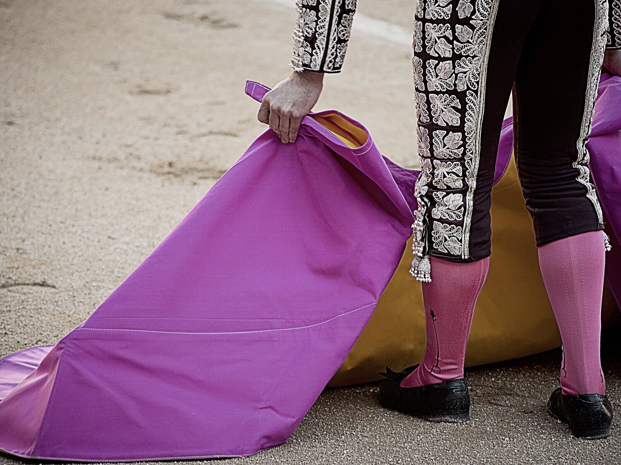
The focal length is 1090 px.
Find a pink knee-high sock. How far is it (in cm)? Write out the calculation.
Position in the image: (577, 306)
Opposite edges: (572, 235), (583, 393)
Span in the image = sqrt((583 - 572)^2 + (393 - 235)^2) = 158 px
Actual span ≈ 29.7 cm
Distance = focal length * actual span / span in the image = 1090 * 29.7 / 158 = 204.9 cm
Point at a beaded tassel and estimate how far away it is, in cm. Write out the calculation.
Position in the image: (418, 249)
Opposite edges: (419, 207), (422, 282)
Span in the image = sqrt((422 - 419)^2 + (282 - 207)^2) = 75 px
Actual span ≈ 14.1 cm
Distance = focal length * actual span / span in the image = 1090 * 14.1 / 75 = 204.9 cm
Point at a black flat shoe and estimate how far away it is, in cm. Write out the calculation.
Position in the image: (426, 398)
Opposite edges: (379, 388), (469, 407)
Span in the image = sqrt((469 - 379)^2 + (407 - 388)^2) = 92 px
Actual span ≈ 18.1 cm
Distance = focal length * actual span / span in the image = 1090 * 18.1 / 92 = 214.4 cm
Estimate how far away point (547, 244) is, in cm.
204.3
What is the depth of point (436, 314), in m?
2.076
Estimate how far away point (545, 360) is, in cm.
245.3
